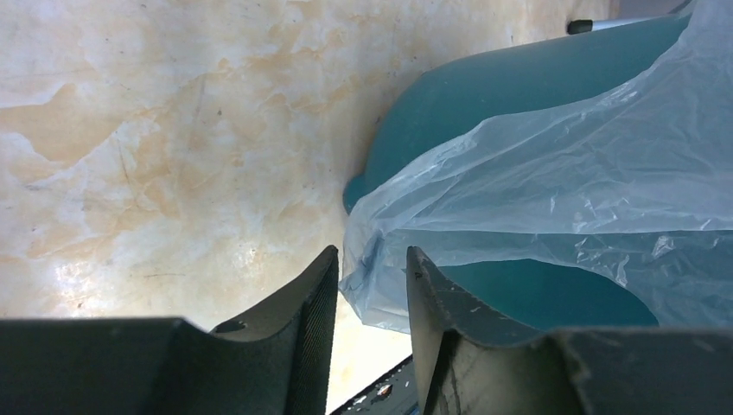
Side offset from my fingertips to the trash bag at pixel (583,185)? Reply in plain English.
Around 3.3 in to the right.
Approach-axis distance from fingertips to the trash bag, please. Reply in plain English.
Estimated 0.8 in.
